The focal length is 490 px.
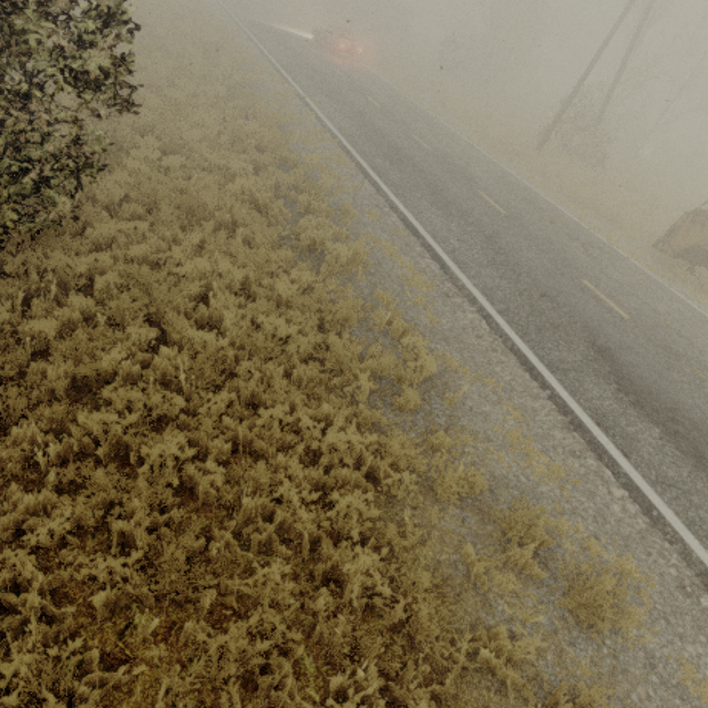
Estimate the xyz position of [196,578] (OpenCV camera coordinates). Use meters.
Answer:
(-1.53, 2.14, 4.95)

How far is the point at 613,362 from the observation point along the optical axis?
962 cm

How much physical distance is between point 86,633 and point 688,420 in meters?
9.28

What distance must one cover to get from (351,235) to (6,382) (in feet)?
24.2

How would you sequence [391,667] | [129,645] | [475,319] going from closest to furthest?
[129,645] < [391,667] < [475,319]

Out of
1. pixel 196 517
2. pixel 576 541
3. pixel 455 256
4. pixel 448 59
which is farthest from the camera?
pixel 448 59

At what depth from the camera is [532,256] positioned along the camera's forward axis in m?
12.5

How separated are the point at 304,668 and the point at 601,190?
787 inches

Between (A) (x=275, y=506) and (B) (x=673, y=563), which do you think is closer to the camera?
(A) (x=275, y=506)

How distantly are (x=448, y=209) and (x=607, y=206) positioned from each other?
9.49 metres

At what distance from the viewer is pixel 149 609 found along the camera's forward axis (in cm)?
464

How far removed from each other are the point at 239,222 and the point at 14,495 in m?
6.68

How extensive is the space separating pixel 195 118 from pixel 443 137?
1103 cm

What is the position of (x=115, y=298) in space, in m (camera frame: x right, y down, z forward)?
(-3.39, -0.82, 6.81)

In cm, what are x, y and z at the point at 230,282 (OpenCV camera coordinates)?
(-210, -124, 816)

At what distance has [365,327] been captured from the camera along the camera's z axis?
28.1ft

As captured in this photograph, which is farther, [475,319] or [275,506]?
[475,319]

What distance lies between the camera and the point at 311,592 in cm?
520

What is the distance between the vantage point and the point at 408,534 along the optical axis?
5745 millimetres

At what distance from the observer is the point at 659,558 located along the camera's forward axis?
21.8ft

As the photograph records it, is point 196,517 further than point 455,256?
No

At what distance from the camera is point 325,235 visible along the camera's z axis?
10.0m
